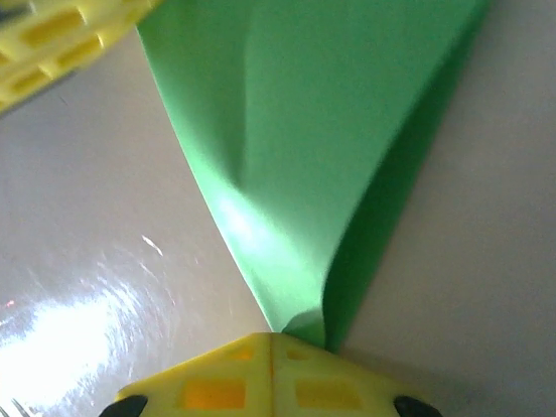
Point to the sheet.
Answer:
(318, 121)

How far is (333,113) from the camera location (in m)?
0.07

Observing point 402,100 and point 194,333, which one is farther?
point 194,333

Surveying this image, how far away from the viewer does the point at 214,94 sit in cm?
8.1

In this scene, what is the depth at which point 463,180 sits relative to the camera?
0.201 ft

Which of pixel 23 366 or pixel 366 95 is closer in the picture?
pixel 366 95

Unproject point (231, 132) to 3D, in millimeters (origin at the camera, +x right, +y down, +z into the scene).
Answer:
(-10, -16, 82)

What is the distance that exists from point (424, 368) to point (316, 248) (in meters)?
0.03

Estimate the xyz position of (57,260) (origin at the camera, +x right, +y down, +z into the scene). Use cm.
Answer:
(-8.2, 1.9, 14.4)

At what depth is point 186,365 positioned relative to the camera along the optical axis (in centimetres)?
7.4

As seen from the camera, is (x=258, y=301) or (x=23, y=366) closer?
(x=258, y=301)

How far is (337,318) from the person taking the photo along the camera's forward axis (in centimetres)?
8.2

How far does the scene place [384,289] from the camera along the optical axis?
74mm

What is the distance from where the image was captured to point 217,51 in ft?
0.26

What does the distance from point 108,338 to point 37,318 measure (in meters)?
0.06

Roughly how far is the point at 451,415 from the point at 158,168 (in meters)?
0.08

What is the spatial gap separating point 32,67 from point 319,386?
80mm

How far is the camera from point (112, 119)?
0.10 metres
